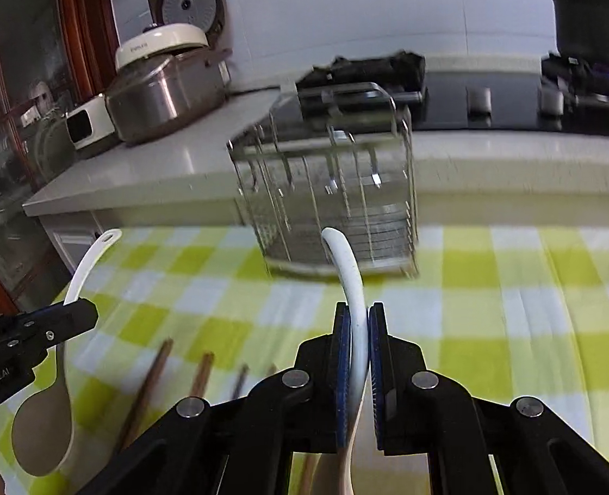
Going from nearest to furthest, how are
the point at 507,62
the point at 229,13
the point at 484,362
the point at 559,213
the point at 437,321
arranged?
the point at 484,362
the point at 437,321
the point at 559,213
the point at 507,62
the point at 229,13

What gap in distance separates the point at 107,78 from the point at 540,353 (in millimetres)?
1459

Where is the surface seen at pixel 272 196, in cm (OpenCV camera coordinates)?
(-2.9, -4.5, 29.6)

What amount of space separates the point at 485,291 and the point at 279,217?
0.205 m

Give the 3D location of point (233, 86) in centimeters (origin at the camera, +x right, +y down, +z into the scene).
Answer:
(-23.7, -49.4, 95.1)

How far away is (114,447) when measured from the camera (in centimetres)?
22.7

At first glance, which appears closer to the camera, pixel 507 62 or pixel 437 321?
pixel 437 321

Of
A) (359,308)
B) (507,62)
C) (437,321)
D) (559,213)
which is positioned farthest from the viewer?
(507,62)

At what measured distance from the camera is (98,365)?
0.313 metres

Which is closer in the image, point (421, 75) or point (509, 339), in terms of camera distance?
point (509, 339)

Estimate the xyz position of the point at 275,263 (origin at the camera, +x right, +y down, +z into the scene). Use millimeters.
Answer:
(-29, 16, 342)

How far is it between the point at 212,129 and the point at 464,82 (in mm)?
497

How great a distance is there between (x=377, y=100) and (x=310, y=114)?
0.362 ft

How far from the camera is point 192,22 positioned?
0.792 meters

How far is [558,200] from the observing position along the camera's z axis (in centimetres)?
28.6

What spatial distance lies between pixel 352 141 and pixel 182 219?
1.180 feet

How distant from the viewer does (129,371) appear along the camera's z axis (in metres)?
0.300

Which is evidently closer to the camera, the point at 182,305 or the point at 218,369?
the point at 218,369

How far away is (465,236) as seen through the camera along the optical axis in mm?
342

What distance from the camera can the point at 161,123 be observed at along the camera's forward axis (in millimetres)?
680

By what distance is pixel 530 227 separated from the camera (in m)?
0.323

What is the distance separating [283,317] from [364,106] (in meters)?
0.363

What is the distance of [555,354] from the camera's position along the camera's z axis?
0.200 m
